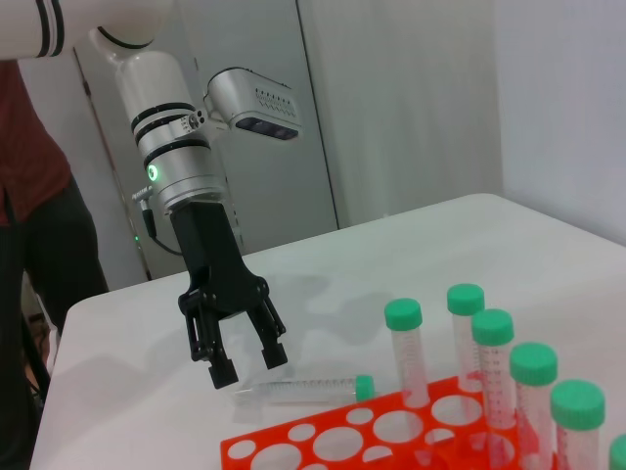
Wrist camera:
Which is at less depth: the point at column 312, row 169 or the point at column 290, row 455? The point at column 290, row 455
Is the point at column 206, row 169 further back in the scene than the point at column 580, row 85? No
how far away is the point at column 578, row 286 from the camera in this shot
I need it in cm. No need to be exact. 59 cm
How far does the point at column 405, row 246 lie from the point of view of this shot? I need it in cm. No need to be exact. 75 cm
Depth reading at the point at column 224, row 151? I need it in cm. No need to be exact. 206 cm
